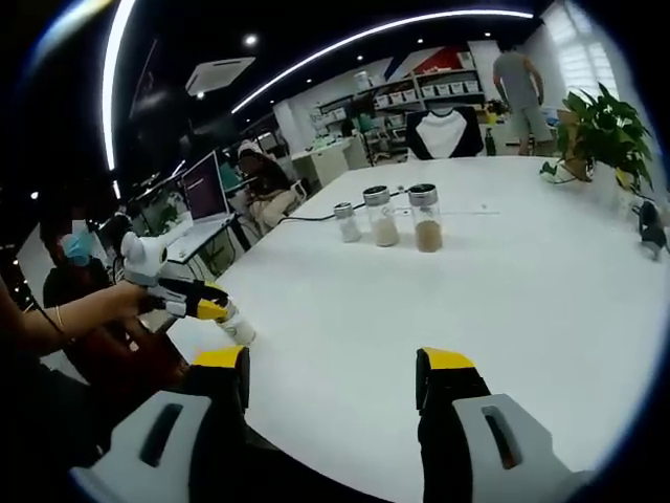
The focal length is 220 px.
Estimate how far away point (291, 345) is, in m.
0.325
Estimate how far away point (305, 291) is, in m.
0.433
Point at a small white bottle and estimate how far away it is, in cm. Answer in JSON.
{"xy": [233, 324], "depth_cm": 32.7}
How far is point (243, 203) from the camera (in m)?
2.173
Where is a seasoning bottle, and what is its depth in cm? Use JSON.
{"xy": [375, 196], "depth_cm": 41.6}
